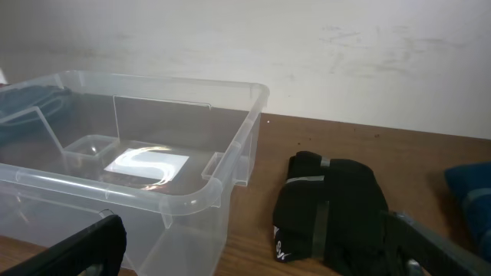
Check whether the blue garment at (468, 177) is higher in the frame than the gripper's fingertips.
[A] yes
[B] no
[A] yes
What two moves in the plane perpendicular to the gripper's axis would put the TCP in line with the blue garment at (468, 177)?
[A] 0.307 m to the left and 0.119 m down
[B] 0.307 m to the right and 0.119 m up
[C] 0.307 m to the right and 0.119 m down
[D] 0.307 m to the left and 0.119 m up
[C] 0.307 m to the right and 0.119 m down
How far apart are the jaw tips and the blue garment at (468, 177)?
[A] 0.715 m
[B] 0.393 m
[B] 0.393 m
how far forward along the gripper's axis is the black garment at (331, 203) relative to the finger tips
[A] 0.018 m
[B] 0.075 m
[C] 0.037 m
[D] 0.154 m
[D] 0.154 m
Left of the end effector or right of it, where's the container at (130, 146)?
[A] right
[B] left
[B] left
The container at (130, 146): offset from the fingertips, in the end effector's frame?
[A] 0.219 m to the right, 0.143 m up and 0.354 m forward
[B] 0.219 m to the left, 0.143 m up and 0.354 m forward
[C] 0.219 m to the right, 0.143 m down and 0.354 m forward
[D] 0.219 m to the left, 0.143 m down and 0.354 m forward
[D] 0.219 m to the left, 0.143 m down and 0.354 m forward
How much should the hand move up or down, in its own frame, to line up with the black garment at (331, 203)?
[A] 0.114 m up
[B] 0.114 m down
[B] 0.114 m down
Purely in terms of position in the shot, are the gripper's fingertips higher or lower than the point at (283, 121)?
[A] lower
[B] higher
[A] lower
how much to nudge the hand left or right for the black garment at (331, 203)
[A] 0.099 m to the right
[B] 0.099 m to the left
[A] 0.099 m to the right
